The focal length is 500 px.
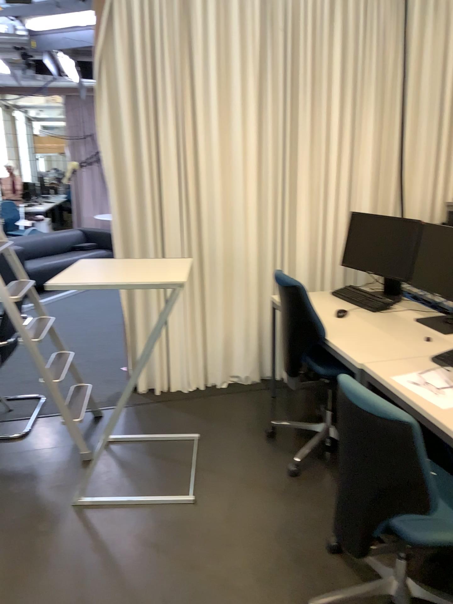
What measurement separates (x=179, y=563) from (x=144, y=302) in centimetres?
183

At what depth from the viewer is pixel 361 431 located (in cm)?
153

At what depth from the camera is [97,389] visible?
3.67 m

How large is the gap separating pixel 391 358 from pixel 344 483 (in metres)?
0.78

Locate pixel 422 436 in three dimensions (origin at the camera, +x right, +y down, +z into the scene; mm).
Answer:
(709, 508, 1808)

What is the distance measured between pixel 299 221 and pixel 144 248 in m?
1.08

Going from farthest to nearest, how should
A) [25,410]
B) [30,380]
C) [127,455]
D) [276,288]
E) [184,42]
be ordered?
[30,380], [25,410], [184,42], [127,455], [276,288]

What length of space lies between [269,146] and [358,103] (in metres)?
0.68

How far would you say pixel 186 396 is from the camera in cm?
355

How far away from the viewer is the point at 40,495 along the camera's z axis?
248cm

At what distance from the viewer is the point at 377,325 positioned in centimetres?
265

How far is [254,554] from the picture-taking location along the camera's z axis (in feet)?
6.87

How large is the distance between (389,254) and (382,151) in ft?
3.03

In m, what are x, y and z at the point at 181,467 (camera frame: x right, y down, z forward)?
(-0.23, 0.91, 2.67)

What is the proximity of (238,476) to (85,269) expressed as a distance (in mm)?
1316

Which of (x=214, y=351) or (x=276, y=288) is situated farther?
(x=214, y=351)

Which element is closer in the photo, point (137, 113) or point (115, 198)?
point (137, 113)

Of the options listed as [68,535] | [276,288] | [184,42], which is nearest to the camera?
[68,535]

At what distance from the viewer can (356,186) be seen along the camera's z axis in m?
3.51

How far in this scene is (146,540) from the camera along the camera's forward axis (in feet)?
7.14

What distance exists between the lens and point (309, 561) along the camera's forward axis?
2051mm

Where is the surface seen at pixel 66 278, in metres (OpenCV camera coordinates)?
(-0.73, -0.08, 2.30)

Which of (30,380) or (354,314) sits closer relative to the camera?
(354,314)
